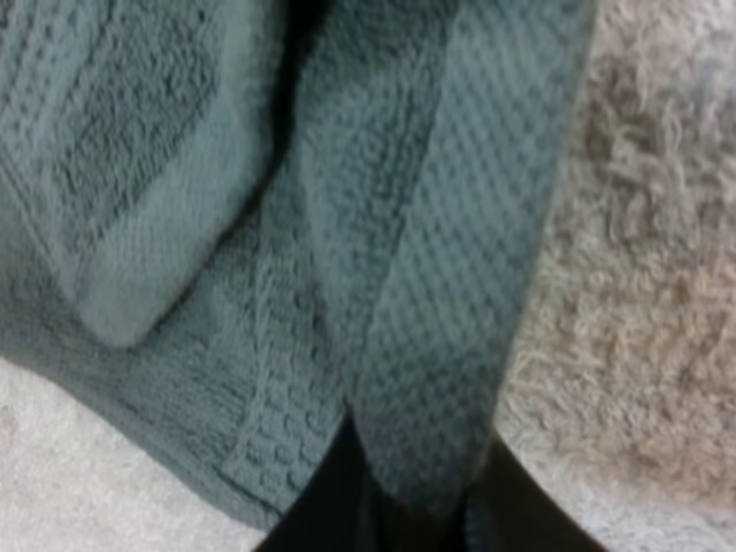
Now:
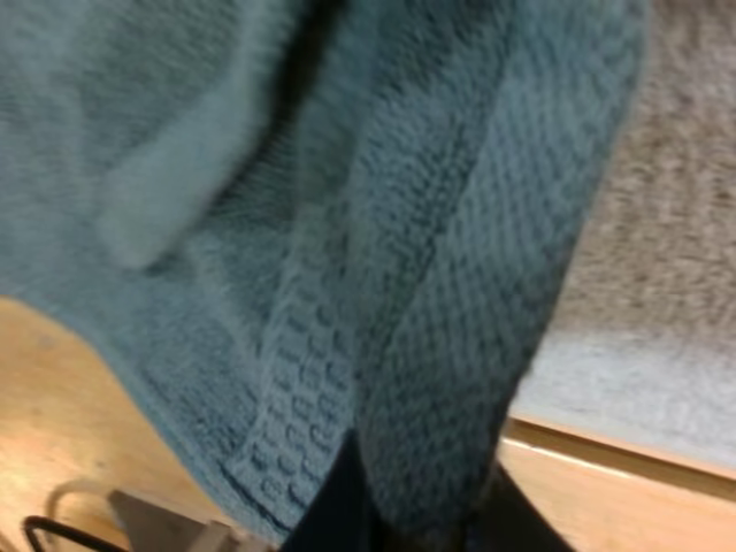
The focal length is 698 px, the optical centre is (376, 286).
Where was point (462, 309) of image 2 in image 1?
moved
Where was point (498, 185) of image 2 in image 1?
moved
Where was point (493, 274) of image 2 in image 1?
moved
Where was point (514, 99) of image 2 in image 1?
moved
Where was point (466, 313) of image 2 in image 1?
moved
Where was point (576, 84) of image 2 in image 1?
moved
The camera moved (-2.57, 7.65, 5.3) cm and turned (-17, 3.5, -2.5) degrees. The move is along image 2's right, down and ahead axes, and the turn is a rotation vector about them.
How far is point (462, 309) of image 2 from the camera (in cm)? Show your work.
Same point in image 1: it moved, so can't triangulate
Estimated depth ≈ 8.2 cm
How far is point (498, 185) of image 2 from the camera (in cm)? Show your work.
Same point in image 1: it moved, so can't triangulate
Estimated depth ≈ 8.0 cm
